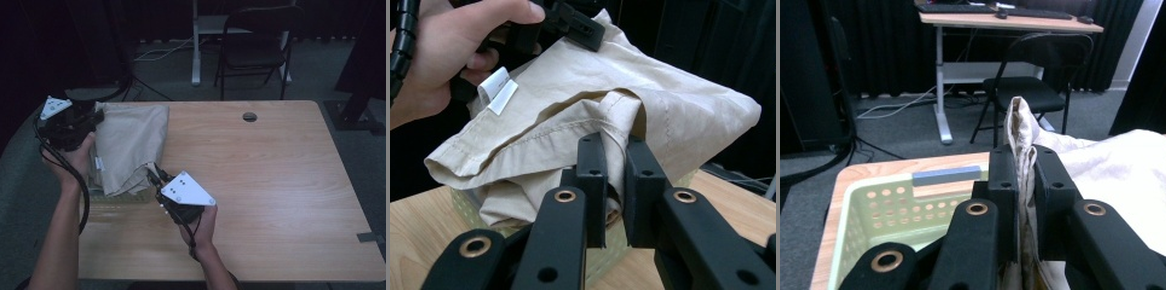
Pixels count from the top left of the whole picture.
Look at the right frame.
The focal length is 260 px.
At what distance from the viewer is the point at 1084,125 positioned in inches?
78.29

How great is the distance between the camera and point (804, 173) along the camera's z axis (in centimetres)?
138.1

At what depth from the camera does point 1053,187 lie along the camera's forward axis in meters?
0.072

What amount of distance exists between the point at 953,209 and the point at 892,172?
142mm

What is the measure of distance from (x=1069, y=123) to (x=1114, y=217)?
2056 millimetres

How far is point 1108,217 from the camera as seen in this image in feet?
0.199

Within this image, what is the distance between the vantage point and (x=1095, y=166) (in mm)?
169

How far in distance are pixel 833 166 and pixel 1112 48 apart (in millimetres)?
2400

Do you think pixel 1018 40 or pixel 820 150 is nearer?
pixel 1018 40

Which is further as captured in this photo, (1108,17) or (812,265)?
(1108,17)

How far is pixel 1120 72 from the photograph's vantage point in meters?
2.539

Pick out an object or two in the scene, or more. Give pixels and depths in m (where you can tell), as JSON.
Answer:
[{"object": "pale green perforated basket", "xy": [885, 211], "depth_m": 0.309}, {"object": "cloth", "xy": [1154, 181]}]

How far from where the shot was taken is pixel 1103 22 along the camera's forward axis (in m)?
2.119

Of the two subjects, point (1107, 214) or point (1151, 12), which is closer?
point (1107, 214)

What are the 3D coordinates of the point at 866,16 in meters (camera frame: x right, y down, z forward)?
(-0.691, -0.836, 1.754)

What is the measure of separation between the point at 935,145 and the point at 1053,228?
5.293 ft

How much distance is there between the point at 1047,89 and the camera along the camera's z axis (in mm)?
1398

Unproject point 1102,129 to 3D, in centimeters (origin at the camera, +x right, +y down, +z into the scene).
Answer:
(99.7, -11.6, 193.7)
